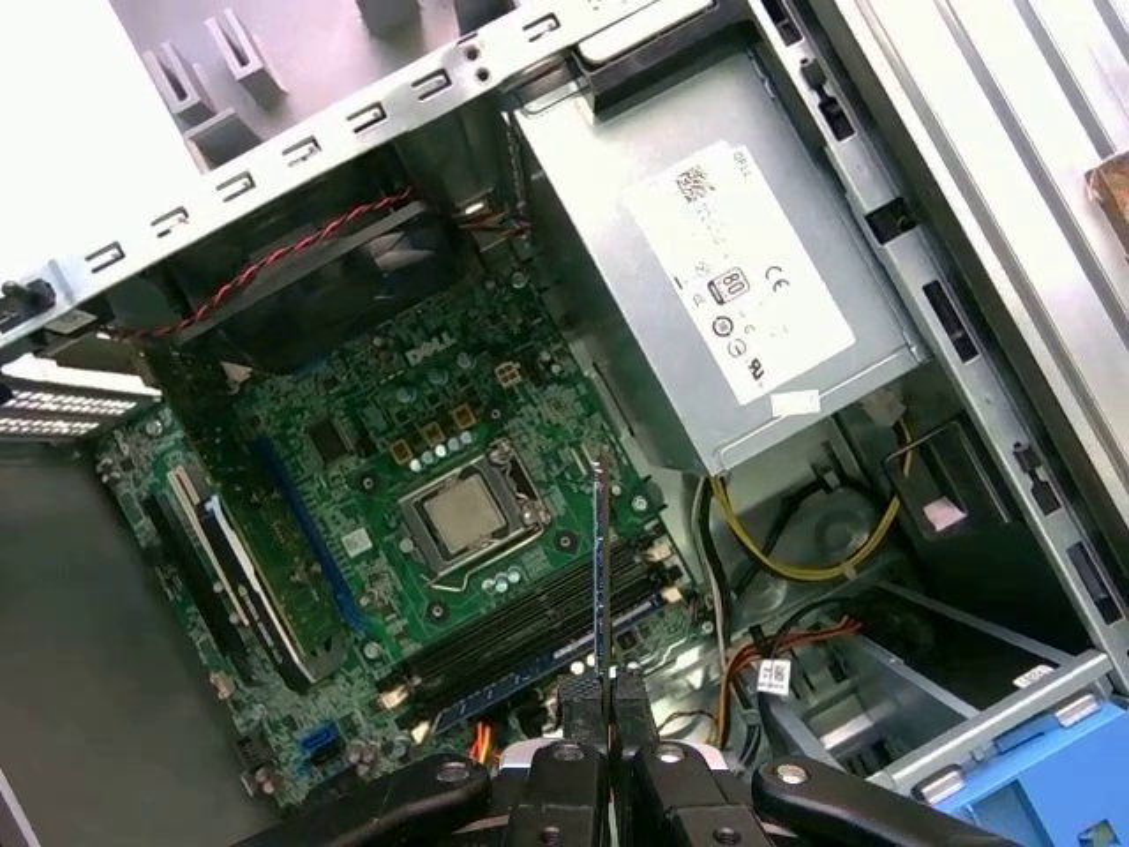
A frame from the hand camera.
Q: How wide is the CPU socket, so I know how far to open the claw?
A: about 2.6 inches
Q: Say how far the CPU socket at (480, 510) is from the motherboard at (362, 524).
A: about 2.4 inches
